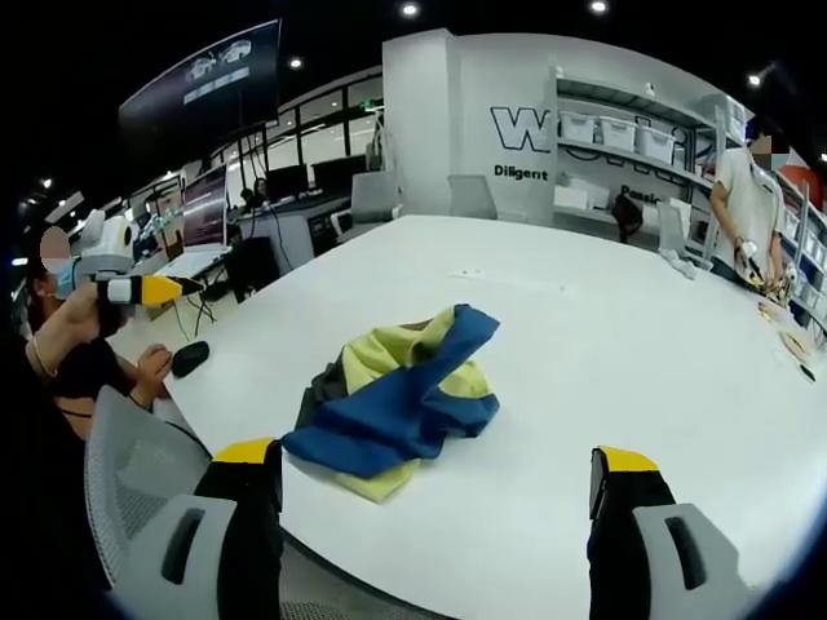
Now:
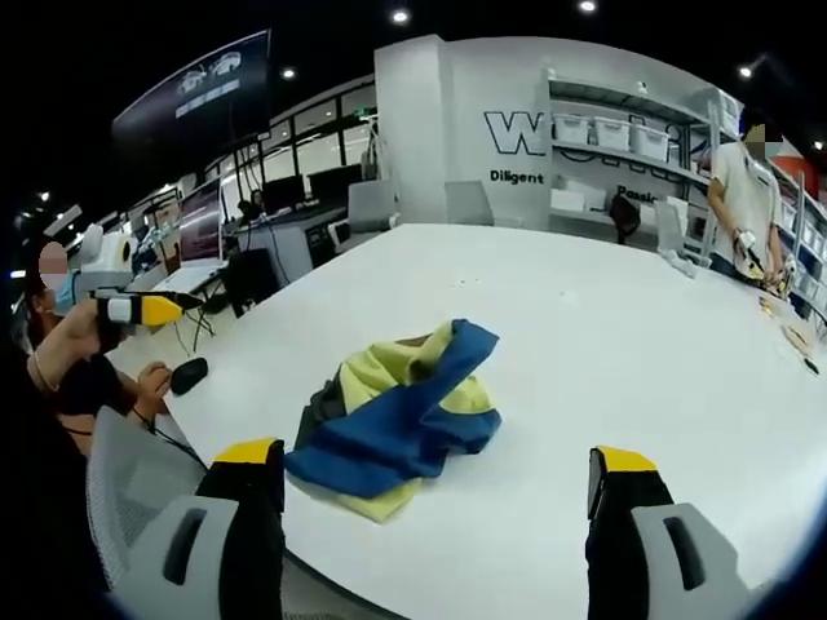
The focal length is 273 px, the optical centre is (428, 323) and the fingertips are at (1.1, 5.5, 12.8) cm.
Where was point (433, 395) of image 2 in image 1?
[434, 377]
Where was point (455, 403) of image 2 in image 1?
[454, 387]
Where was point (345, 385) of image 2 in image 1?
[347, 367]
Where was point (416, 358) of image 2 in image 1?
[418, 341]
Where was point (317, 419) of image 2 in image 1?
[318, 399]
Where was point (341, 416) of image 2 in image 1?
[343, 397]
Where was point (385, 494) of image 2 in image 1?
[384, 473]
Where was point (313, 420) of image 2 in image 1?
[314, 400]
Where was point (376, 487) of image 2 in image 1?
[375, 467]
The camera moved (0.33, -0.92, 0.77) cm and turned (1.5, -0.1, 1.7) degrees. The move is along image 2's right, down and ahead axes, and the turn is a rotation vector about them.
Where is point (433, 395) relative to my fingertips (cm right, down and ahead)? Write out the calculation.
Same point in image 1: (434, 377)
Lens distortion: too large to triangulate
Depth ≈ 21.9 cm
Right of the camera = (x - centre x) * depth / focal length = (433 - 428) * 21.9 / 273 = 0.4 cm
Down from the camera = (y - centre y) * depth / focal length = (395 - 323) * 21.9 / 273 = 5.8 cm
Offset = (right, down, depth) - fingertips = (0.4, 5.8, 21.9) - (1.1, 5.5, 12.8) = (-0.7, 0.3, 9.1) cm
Between the fingers? no
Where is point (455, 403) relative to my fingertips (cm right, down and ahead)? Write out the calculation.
Same point in image 1: (454, 387)
Lens distortion: small
With the camera's turn undone = (454, 387) rotated by (-1.5, 0.1, -1.7) degrees = (457, 394)
Parallax in y = 394 - 403 = -9 px, too small to triangulate
Depth ≈ 31.7 cm
Right of the camera ≈ 3.2 cm
Down from the camera ≈ 9.6 cm
Offset = (right, down, depth) - fingertips = (3.2, 9.6, 31.7) - (1.1, 5.5, 12.8) = (2.1, 4.1, 18.9) cm
Between the fingers? no
